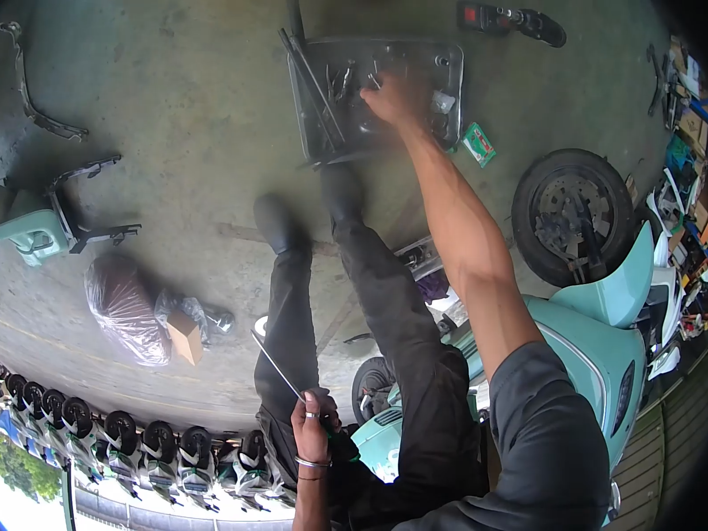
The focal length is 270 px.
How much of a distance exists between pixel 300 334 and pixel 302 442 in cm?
25.1

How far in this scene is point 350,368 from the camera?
5.252 feet

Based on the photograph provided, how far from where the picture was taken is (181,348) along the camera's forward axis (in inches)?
36.27

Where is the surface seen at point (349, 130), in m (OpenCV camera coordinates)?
(-0.004, -0.300, 0.557)

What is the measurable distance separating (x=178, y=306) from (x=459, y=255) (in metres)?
0.946

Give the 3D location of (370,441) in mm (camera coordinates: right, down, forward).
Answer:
(86, 727, 962)

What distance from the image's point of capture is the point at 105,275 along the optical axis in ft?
1.858

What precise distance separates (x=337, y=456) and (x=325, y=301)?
2.240ft

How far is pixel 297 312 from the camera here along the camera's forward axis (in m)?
0.585

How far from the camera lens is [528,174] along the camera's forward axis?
0.760 metres

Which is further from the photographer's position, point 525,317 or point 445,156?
point 445,156

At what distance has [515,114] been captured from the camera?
2.029ft

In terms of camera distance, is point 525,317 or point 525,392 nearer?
point 525,392

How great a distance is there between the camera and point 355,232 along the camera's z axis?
62.0cm

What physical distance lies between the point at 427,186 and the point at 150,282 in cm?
90.0

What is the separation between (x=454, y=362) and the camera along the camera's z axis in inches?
15.21

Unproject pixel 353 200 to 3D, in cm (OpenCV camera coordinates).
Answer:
(0.0, -16.4, 67.4)

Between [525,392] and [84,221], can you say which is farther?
[84,221]

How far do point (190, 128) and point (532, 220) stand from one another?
0.993 m

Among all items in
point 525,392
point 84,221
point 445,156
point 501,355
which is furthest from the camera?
point 84,221

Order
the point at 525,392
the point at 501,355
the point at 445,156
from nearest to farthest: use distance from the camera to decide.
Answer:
the point at 525,392, the point at 501,355, the point at 445,156

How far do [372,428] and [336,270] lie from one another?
67.6 centimetres

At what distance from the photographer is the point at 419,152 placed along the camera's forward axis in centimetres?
34.0
